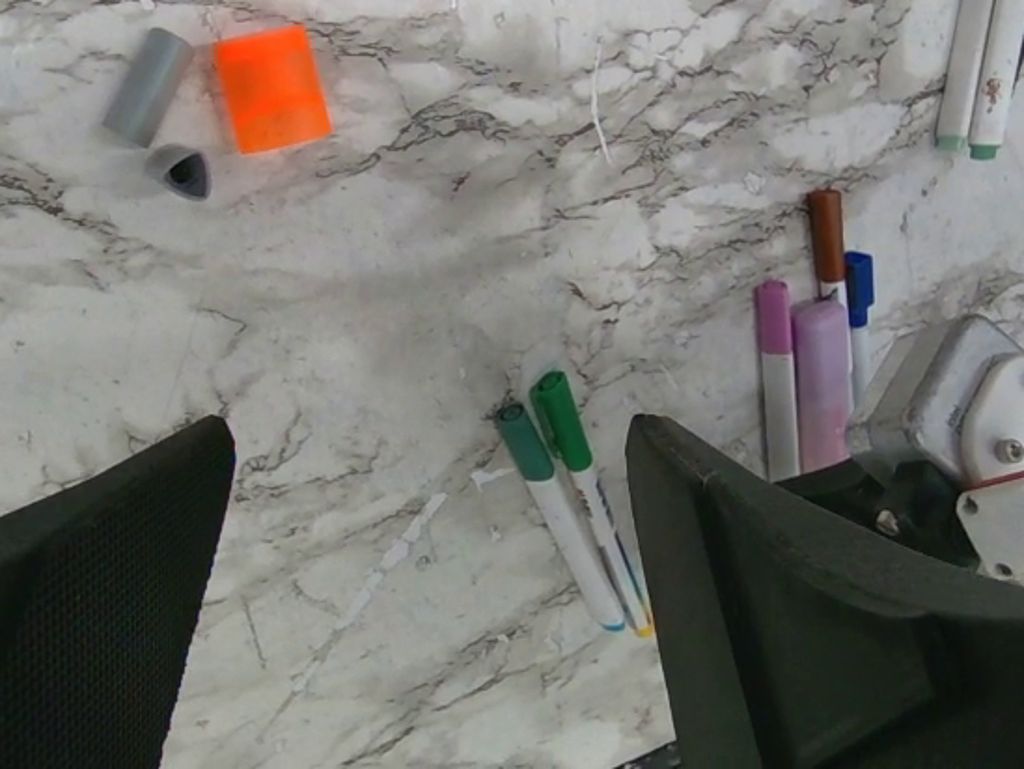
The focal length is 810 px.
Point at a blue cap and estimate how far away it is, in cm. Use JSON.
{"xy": [858, 264], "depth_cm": 34.7}
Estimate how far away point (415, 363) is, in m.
0.278
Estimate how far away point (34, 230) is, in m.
0.216
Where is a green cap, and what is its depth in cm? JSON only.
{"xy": [551, 394], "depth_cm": 29.6}
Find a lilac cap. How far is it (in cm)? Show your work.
Position in the image: (776, 340)
Edges: (774, 280), (774, 353)
Span in pixels = 353 - 280 = 73 px
Real span ≈ 3.1 cm
Distance from the camera = focal length × real span / span in pixels = 810 × 3.1 / 73 = 34.4 cm
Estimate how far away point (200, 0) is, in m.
0.219
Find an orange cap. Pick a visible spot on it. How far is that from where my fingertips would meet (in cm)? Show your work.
Where the fingertips would meet: at (428, 432), depth ≈ 14.9 cm
Orange cap: at (265, 64), depth ≈ 21.6 cm
Ahead = object depth - fingertip depth = 21.6 - 14.9 = 6.7 cm
Right of the fingertips ≈ -4.7 cm
Down from the fingertips ≈ -9.0 cm
Total distance = √(ahead² + right² + down²) = √(6.7² + (-4.7)² + (-9.0)²) = 12.2 cm
